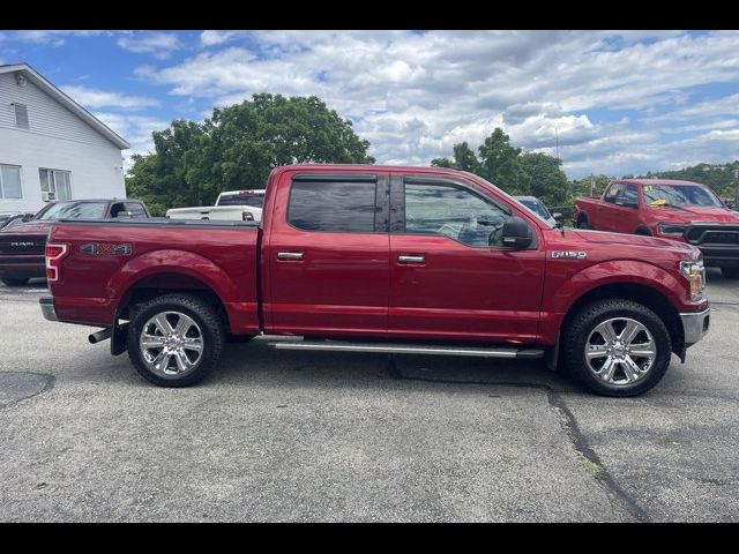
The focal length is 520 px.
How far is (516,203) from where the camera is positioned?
459 centimetres

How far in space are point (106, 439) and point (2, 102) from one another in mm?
22679

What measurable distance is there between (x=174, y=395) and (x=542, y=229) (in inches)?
138

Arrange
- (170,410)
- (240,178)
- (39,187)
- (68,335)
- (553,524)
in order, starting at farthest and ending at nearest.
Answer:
(240,178), (39,187), (68,335), (170,410), (553,524)

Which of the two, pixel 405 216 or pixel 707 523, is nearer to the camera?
pixel 707 523

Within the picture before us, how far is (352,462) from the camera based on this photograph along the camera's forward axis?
3.36 meters

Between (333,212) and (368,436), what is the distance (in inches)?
77.9

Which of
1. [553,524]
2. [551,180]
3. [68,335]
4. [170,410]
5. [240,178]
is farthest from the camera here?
[551,180]

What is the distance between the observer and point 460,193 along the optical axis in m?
4.61

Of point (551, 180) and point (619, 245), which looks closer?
point (619, 245)

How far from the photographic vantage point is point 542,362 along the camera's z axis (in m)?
5.49

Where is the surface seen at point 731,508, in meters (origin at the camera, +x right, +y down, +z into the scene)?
(2.02, 1.29, 2.90)

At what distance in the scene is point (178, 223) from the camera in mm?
4754

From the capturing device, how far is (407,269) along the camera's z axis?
445 cm

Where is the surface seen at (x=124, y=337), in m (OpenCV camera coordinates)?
(-2.30, 0.57, 4.86)

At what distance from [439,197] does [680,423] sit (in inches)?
104

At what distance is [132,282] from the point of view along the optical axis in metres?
4.64

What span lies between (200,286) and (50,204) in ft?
25.9

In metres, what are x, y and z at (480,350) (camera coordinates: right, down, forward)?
(0.96, 0.63, 4.48)

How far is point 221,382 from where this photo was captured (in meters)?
4.84

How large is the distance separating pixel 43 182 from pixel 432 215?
23659mm

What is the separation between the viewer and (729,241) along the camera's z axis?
30.1 feet
